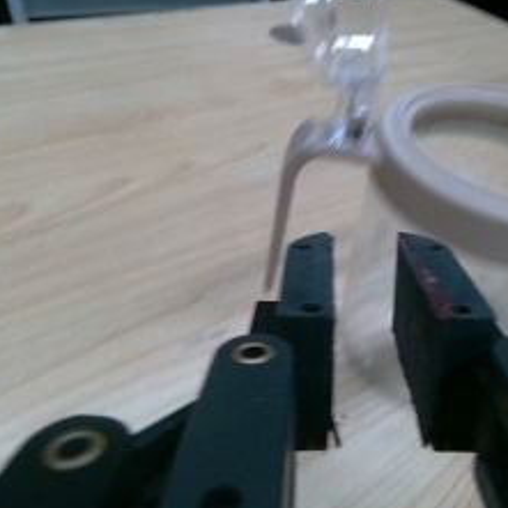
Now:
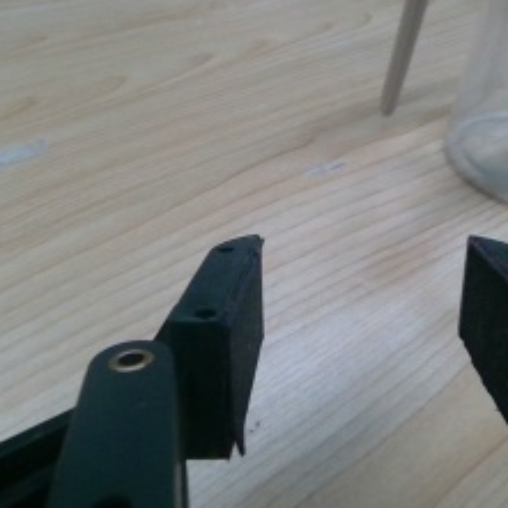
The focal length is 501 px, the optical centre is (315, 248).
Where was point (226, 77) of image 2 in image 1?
[135, 208]
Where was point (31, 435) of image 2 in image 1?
on the gripper
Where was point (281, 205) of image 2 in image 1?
[141, 385]
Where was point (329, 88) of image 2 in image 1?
[240, 228]
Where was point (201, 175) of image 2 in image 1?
[66, 340]
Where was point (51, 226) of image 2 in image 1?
out of view
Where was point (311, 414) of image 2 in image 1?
out of view
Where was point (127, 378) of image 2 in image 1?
on the gripper
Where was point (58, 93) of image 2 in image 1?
out of view
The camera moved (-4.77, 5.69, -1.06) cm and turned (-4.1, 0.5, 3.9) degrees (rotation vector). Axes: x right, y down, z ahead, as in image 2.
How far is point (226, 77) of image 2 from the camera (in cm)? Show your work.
Match in image 1: (135, 208)
Lens distortion: small
Corrected for the turn = (135, 208) rotated by (4.1, -0.5, -3.9) degrees = (125, 184)
Disparity in y = 184 - 77 = 107 px
Pixels from centre = 184 - 248 = -64 px
Depth = (focal length × move down - pixels from centre × move ahead) / disparity = (501 × 5.69 - (-64) × (-1.06)) / 107 = (2850.69 - 67.84) / 107 = 2782.85 / 107 = 26.0 cm
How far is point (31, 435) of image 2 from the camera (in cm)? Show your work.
Match in image 1: it moves with the camera, so can't triangulate
Depth ≈ 6.2 cm
